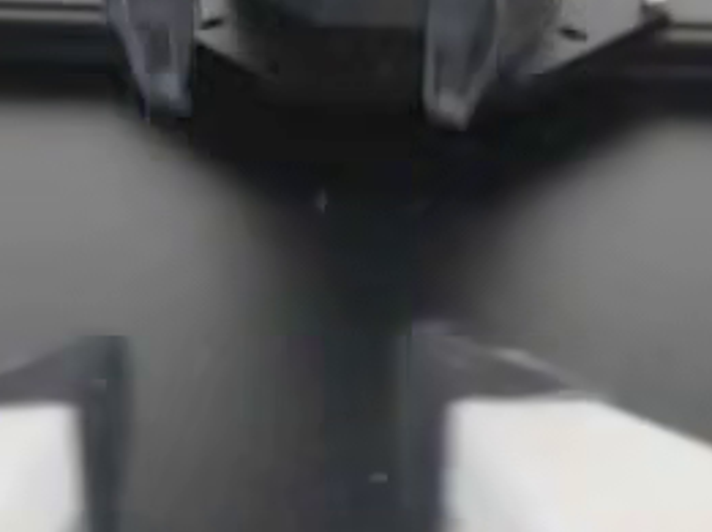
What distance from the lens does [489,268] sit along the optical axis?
0.54 m

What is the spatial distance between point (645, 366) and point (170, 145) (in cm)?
18.6

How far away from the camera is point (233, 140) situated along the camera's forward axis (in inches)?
23.31

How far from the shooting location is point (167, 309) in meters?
0.51

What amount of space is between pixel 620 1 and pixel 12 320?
9.98 inches

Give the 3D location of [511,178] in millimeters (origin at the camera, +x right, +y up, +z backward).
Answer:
(51, 29, -577)

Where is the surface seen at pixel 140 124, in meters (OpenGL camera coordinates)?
(-0.074, 0.049, -0.600)

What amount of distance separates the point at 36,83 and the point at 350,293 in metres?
0.17

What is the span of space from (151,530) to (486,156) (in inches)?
8.08

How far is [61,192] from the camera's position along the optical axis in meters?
0.56

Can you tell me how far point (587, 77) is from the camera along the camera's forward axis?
0.61 metres

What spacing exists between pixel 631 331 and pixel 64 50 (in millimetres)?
243

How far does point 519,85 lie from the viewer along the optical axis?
0.59 meters

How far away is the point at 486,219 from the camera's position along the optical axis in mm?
556

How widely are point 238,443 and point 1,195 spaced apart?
14.6 cm

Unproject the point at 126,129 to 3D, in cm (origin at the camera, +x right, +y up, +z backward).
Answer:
(-7.9, 4.7, -59.8)

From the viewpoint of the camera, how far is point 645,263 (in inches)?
21.17

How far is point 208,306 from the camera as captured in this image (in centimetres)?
51.5
